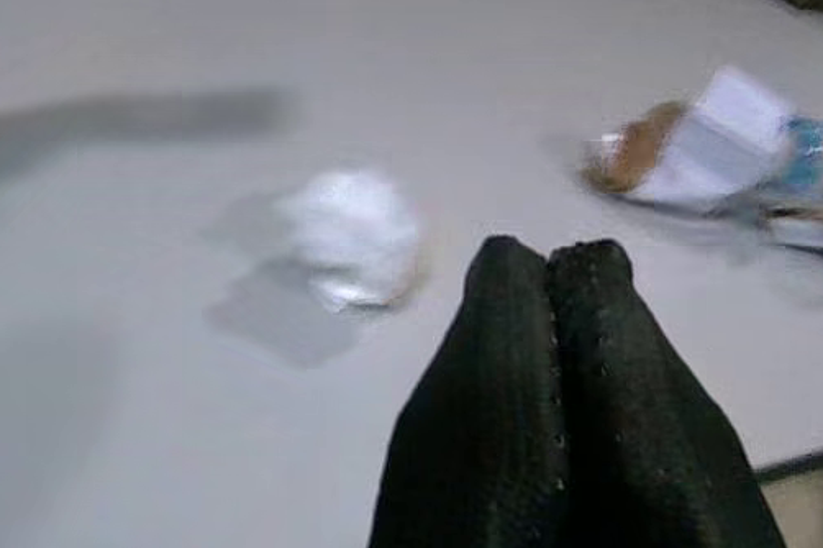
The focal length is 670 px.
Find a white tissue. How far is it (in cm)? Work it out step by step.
Location: (356, 228)
Opposite edges: (331, 172), (385, 304)
Size in pixels = sqrt((385 - 331)**2 + (304 - 172)**2) = 143 px
True size ~ 5.3 cm
Distance = focal length * true size / size in pixels = 670 * 5.3 / 143 = 24.8 cm
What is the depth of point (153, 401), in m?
0.185
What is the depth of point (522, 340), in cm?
6.8
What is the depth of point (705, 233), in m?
0.340
